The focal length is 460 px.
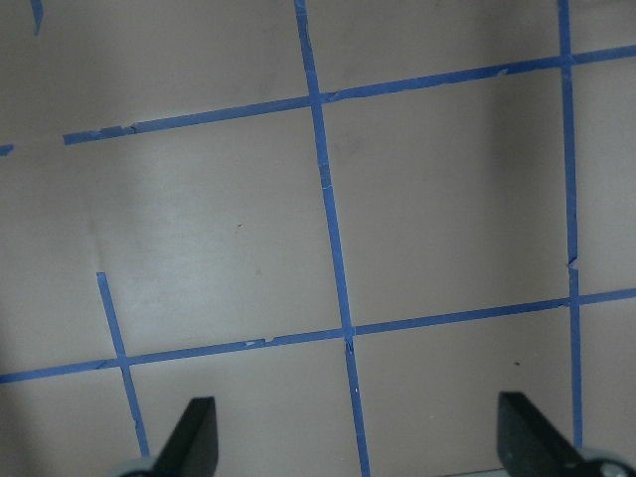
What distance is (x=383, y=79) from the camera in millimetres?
436

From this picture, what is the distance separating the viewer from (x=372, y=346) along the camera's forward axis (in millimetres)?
492

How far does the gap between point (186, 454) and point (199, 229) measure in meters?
0.370

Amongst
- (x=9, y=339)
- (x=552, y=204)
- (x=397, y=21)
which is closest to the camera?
(x=397, y=21)

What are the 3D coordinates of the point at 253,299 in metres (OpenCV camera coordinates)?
(-0.073, 0.067, 0.482)

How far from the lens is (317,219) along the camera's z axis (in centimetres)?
46.4

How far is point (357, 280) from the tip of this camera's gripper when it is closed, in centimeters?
31.9

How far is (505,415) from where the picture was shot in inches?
5.51

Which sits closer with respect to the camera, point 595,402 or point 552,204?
point 552,204

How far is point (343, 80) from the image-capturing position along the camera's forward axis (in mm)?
436

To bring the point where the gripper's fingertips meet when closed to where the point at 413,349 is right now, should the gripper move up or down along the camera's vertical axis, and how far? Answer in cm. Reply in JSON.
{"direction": "down", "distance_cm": 6.2}

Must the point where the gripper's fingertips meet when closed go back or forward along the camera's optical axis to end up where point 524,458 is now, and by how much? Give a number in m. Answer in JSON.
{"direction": "back", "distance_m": 0.032}

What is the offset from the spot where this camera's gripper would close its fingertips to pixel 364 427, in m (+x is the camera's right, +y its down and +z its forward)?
(0.034, 0.155, 0.353)

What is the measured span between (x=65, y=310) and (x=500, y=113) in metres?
0.487

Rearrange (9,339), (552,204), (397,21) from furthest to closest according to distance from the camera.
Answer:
(9,339)
(552,204)
(397,21)

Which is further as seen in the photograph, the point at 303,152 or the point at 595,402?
the point at 595,402

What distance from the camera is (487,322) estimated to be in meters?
0.485

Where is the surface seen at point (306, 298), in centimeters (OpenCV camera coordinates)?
(-1.8, 6.6, 48.2)

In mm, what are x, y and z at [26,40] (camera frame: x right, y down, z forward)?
(-280, -184, 429)

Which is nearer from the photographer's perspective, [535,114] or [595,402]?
[535,114]

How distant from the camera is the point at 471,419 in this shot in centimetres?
51.0

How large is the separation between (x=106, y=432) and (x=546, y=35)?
2.023ft

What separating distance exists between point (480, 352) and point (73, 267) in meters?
0.438

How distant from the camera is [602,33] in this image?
1.395ft

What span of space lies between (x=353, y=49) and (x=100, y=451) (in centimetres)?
51.6

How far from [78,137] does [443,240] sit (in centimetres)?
37.6

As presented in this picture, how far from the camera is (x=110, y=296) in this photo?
1.578 feet
